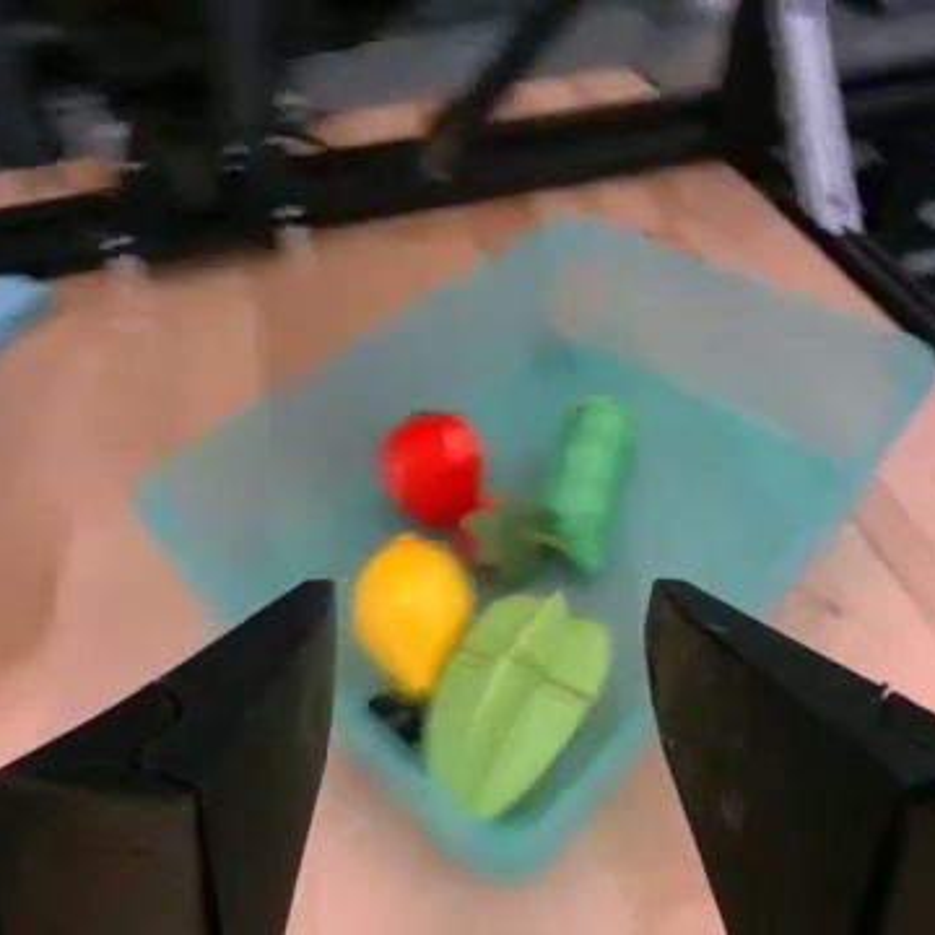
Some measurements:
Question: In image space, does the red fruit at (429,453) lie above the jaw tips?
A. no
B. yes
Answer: B

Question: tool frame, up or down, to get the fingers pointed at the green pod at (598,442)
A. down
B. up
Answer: A

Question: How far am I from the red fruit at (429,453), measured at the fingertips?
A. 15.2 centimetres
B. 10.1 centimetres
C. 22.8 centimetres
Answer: C

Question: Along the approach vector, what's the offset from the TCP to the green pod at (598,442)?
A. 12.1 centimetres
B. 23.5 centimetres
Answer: B

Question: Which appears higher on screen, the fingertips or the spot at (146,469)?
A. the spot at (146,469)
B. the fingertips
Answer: A

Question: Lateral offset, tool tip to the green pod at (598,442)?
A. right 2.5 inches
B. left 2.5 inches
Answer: A

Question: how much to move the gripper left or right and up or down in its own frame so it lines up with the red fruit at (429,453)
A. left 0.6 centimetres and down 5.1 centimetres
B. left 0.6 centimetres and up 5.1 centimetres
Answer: A

